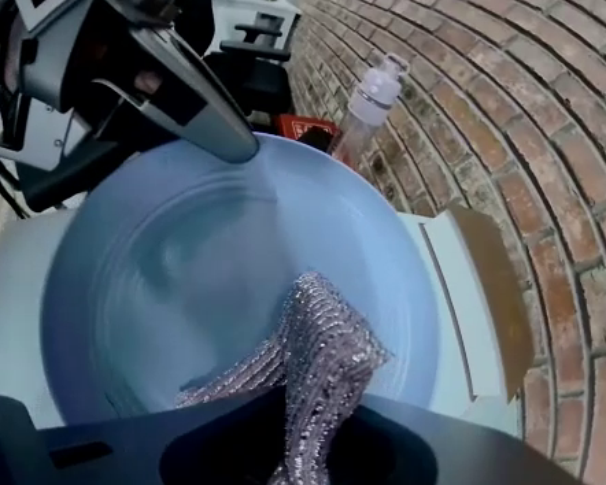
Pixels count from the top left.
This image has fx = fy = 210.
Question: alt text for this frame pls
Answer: A robot gripper holds a silvery scrubbing cloth over a blue plate, next to a brick wall.

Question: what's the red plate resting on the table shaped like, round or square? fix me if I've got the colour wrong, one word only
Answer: Blue

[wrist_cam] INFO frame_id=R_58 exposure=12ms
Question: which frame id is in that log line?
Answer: frame id R_58

Question: Report the depth value at the spot at (x=342, y=236).
Answer: 162 mm

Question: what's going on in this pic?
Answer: A gripper is holding a shiny, silvery piece of cloth over a round blue plate, with another robot arm at the plate's far edge and a clear bottle by a brick wall.

Question: Give me the direct distance from the spot at (x=420, y=341) to the point at (x=495, y=282).
Answer: 141 mm

